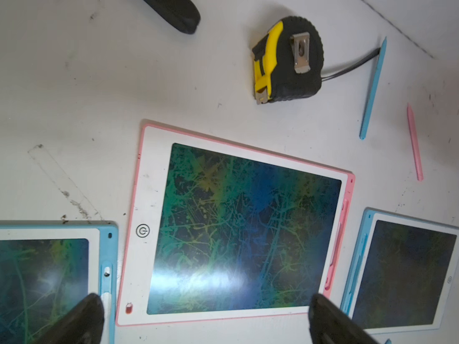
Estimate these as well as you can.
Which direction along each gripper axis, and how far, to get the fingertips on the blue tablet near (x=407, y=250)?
34.0 centimeters right / 16.1 centimeters down / 20.5 centimeters forward

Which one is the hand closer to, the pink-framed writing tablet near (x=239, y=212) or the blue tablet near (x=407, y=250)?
the pink-framed writing tablet

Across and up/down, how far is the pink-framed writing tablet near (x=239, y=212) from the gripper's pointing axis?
3.9 centimeters right / 4.7 centimeters down

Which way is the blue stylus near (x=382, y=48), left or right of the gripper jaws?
right

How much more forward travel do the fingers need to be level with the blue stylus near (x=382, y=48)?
about 26.6 centimeters

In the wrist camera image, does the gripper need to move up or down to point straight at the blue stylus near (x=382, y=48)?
up

